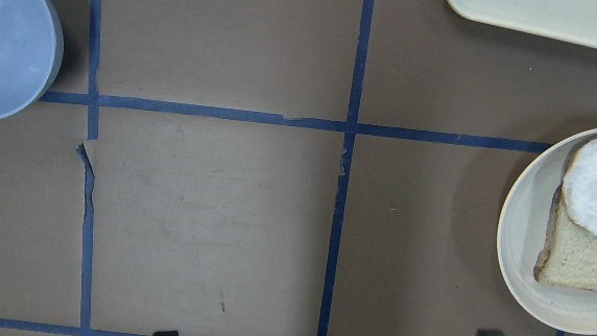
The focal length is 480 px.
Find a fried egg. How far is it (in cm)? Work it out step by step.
Pixel: (590, 180)
Edge pixels: (589, 141), (589, 231)
Apparent size = 231 - 141 = 90 px
Physical size: about 8.3 cm
Depth = focal length * physical size / apparent size = 480 * 8.3 / 90 = 44.3 cm
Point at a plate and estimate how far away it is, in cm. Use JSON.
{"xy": [571, 310], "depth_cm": 47.3}
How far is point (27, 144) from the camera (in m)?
0.46
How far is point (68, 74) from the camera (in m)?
0.45
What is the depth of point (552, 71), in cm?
44.0
